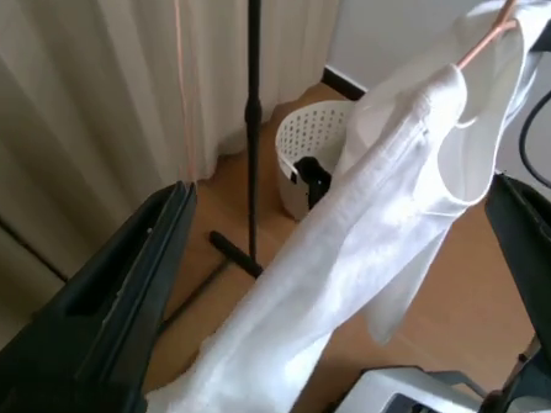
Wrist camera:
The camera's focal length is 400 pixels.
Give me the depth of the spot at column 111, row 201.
Approximately 1.21 m.
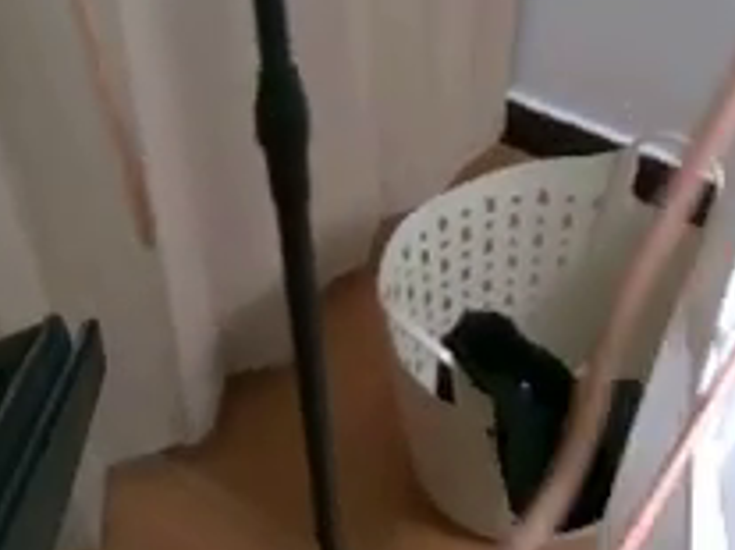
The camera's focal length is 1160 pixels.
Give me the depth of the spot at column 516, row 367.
Approximately 1.13 m.
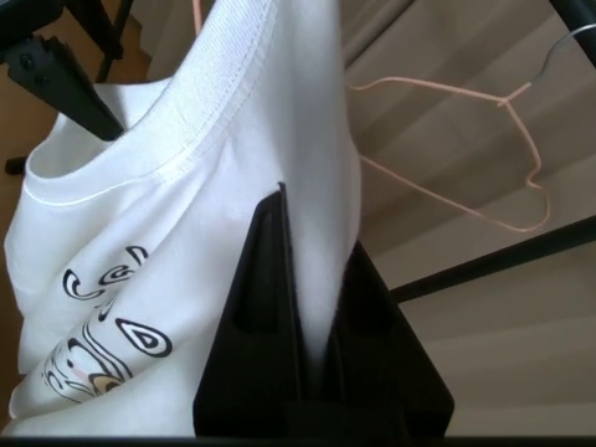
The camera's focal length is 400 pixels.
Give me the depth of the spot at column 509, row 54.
Approximately 0.69 m.
